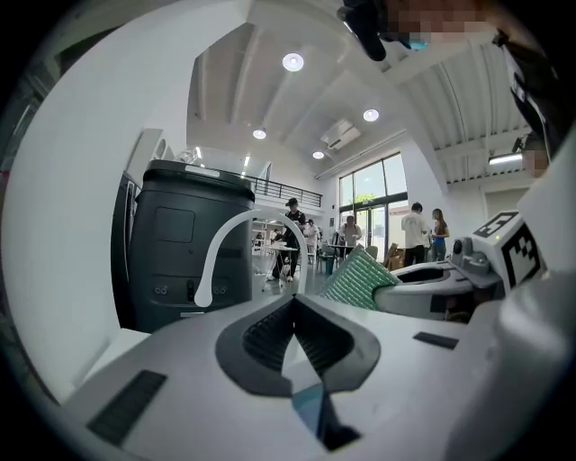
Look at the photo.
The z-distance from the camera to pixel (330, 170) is 5.96 metres.
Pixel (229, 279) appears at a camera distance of 0.52 metres.
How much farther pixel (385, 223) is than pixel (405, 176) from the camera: 0.79 metres.
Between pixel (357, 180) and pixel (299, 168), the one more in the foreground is pixel (357, 180).
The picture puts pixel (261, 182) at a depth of 5.72 metres.
